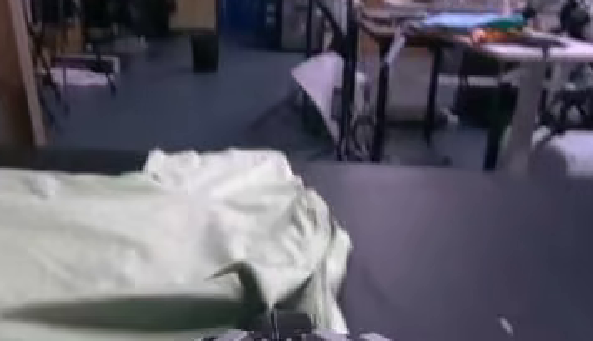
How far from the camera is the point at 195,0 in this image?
738.1cm

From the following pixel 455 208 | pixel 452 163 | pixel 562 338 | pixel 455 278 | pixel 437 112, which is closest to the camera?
pixel 562 338

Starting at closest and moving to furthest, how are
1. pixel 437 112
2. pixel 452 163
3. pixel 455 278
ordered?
pixel 455 278 < pixel 452 163 < pixel 437 112

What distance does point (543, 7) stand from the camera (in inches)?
114.51

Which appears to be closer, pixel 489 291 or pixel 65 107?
pixel 489 291

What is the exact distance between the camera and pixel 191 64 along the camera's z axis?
5.713m

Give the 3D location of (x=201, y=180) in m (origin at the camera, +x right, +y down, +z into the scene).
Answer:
(-0.103, 0.011, 0.584)

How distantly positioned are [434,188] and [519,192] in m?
0.089

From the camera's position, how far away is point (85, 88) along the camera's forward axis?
451.3cm

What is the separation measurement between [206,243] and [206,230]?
2.4 cm

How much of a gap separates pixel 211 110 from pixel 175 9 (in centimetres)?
393.4

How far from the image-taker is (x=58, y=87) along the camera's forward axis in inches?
165.16

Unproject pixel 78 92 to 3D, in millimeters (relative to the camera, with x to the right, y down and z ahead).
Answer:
(-1798, -645, 4378)

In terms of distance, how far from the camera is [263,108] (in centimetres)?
410.1

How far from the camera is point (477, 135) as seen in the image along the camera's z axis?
358.9 centimetres

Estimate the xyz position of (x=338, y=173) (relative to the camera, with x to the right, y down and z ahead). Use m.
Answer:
(0.045, 0.004, 0.628)

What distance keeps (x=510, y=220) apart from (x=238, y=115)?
11.274 ft

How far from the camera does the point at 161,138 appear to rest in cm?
334.2

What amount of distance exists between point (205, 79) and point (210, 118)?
1.370 m

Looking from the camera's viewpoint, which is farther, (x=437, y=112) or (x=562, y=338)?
(x=437, y=112)

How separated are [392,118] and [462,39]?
2.065 m

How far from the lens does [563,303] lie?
0.410m

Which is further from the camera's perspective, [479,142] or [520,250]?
[479,142]
